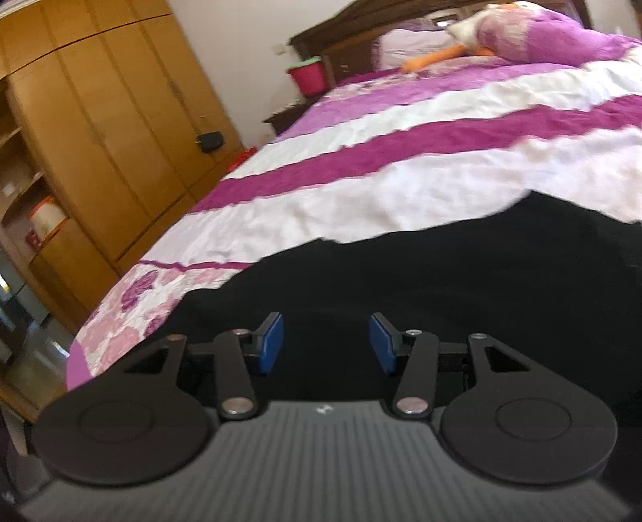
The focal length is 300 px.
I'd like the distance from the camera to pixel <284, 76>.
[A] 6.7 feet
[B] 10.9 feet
[A]

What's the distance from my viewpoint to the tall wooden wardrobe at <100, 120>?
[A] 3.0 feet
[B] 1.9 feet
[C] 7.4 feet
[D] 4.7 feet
[D]

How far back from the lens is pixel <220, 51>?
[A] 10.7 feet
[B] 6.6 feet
[B]

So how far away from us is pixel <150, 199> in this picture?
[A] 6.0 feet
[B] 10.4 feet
[A]

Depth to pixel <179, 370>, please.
0.2 feet

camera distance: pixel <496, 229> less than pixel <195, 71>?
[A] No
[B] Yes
[B]

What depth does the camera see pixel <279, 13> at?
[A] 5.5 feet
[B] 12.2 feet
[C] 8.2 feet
[A]

